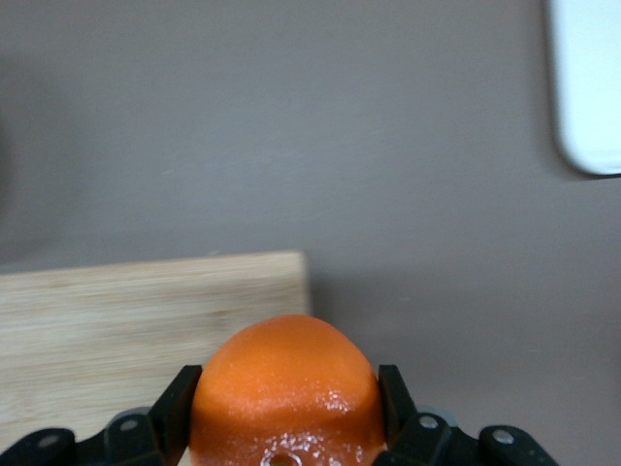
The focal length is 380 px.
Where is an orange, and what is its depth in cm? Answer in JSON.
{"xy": [287, 395], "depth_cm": 12.0}
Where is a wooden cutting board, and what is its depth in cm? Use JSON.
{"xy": [95, 340], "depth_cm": 23.3}
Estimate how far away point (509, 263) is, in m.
0.271
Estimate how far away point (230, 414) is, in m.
0.120
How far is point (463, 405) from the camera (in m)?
0.270
